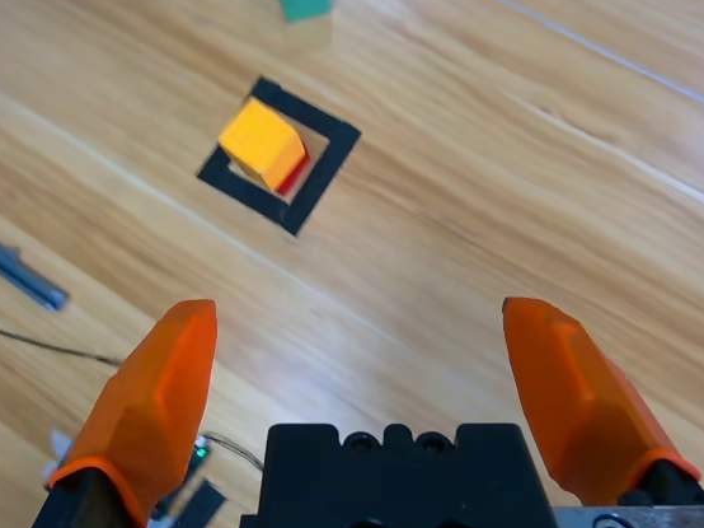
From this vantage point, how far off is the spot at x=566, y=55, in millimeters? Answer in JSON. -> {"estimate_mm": 411}
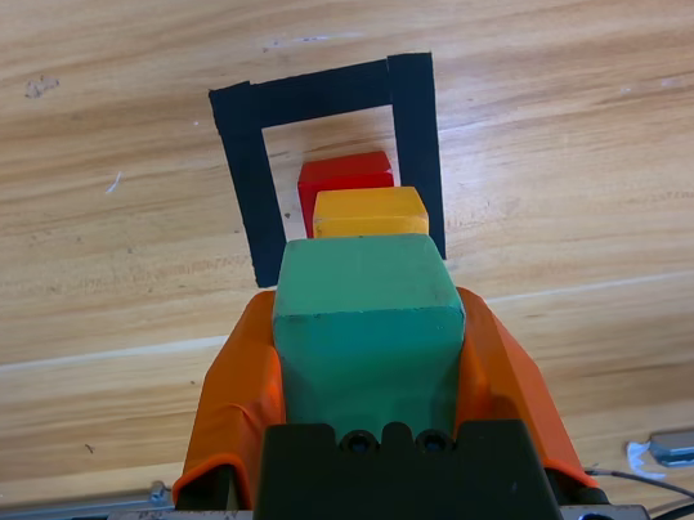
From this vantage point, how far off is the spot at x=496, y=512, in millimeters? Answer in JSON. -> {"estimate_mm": 66}
